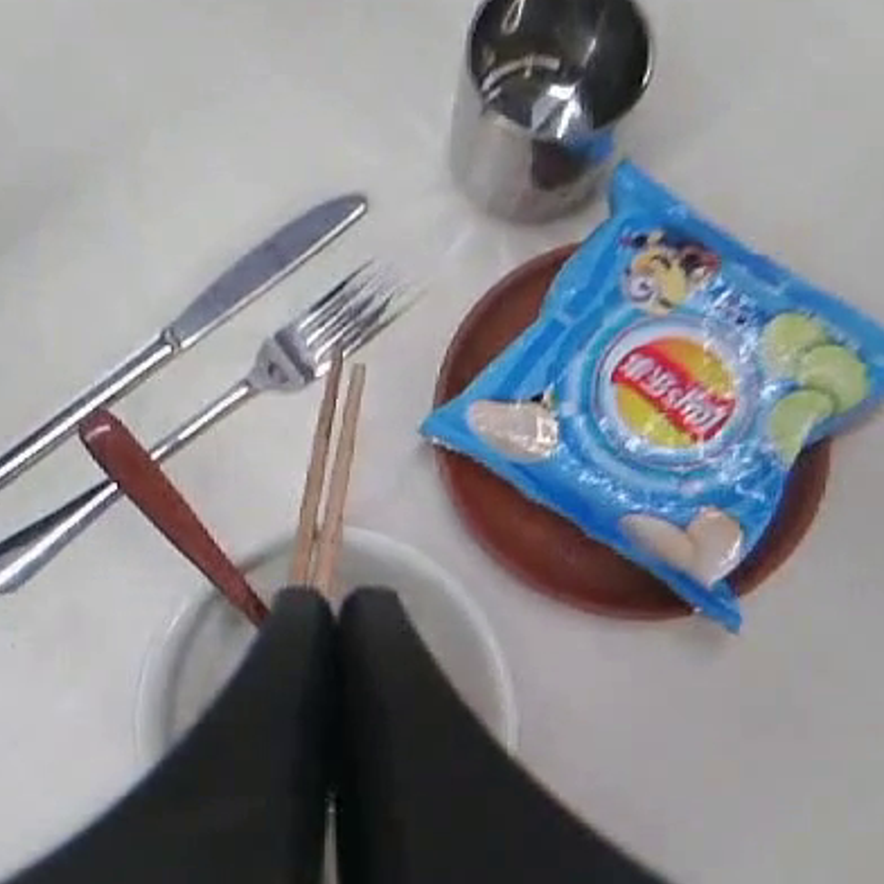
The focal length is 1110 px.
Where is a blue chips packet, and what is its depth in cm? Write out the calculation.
Pixel: (679, 366)
Endpoints: (585, 531), (763, 257)
Size in pixels = √((763 − 585)² + (531 − 257)²) = 327 px
Real size ≈ 12.0 cm
Depth = focal length × real size / size in pixels = 1110 × 12.0 / 327 = 40.7 cm
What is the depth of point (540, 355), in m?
0.42
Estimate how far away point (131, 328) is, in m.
0.47
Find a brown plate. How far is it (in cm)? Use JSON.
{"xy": [535, 542], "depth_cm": 43.5}
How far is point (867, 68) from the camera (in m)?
0.48
